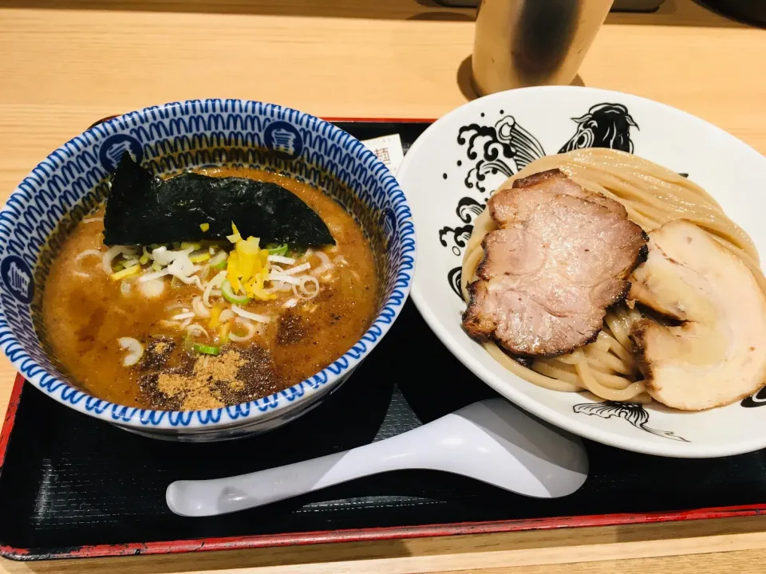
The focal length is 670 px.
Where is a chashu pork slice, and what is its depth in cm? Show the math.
Position in the image: (550, 272)
Endpoints: (487, 337), (613, 210)
Size in the image = √((613 - 487)² + (337 - 210)²) = 179 px
Physical size ≈ 8.2 cm
Distance = focal length × physical size / size in the image = 670 × 8.2 / 179 = 30.7 cm
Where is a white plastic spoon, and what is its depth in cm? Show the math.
Position in the image: (424, 446)
Endpoints: (165, 494), (580, 443)
Size in the image = √((580 - 165)² + (494 - 443)²) = 418 px
Physical size ≈ 16.6 cm
Distance = focal length × physical size / size in the image = 670 × 16.6 / 418 = 26.6 cm
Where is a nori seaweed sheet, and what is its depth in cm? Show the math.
Position in the image: (207, 205)
Endpoints: (107, 202), (325, 224)
Size in the image = √((325 - 107)² + (224 - 202)²) = 219 px
Physical size ≈ 9.3 cm
Distance = focal length × physical size / size in the image = 670 × 9.3 / 219 = 28.5 cm
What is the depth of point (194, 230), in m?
0.28
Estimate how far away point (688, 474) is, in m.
0.28
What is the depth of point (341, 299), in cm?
27.4
